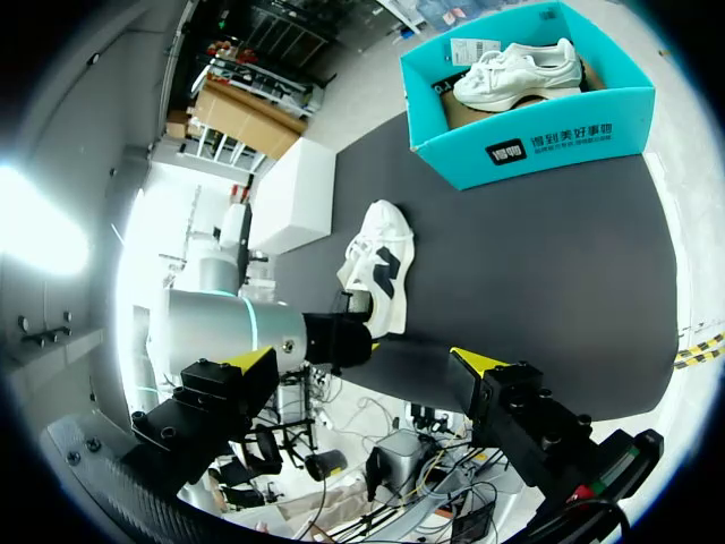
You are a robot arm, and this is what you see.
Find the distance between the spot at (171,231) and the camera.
345.3 cm
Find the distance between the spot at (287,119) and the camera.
279.7 cm
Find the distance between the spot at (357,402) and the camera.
152.3 cm
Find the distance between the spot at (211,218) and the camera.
403.5 cm
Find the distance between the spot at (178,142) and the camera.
337.7 cm
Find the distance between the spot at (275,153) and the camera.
335.6 cm
